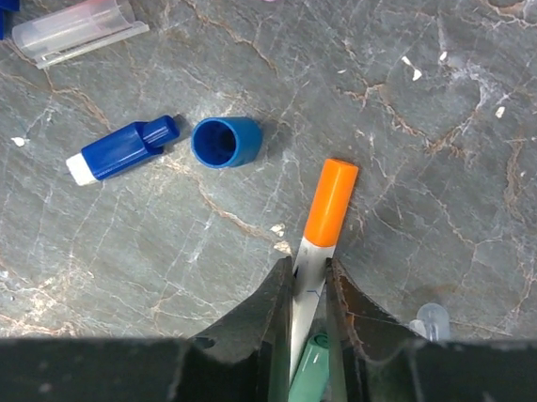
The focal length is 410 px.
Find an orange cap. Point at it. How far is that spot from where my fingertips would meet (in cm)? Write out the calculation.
Where the fingertips would meet: at (309, 266), depth: about 15.0 cm
Orange cap: at (339, 172), depth: about 13.9 cm
Ahead = object depth - fingertip depth = 13.9 - 15.0 = -1.1 cm
Right of the fingertips: about 1.0 cm
Down from the fingertips: about -3.3 cm
Total distance = sqrt(ahead^2 + right^2 + down^2) = sqrt((-1.1)^2 + 1.0^2 + (-3.3)^2) = 3.6 cm
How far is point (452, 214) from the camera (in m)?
0.149
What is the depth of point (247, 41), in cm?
14.1
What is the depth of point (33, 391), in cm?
3.2
